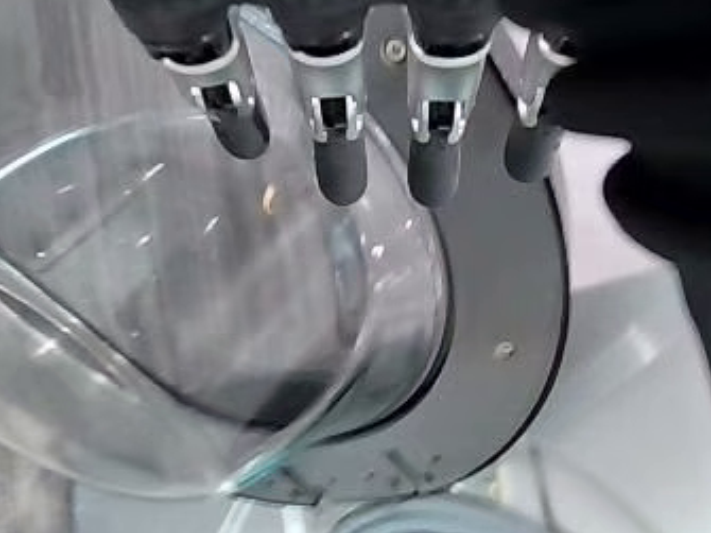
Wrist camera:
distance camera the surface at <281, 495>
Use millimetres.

~465 millimetres.

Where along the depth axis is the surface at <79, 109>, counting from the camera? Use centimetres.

~31.9 centimetres.

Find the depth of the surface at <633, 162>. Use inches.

~3.0 inches.

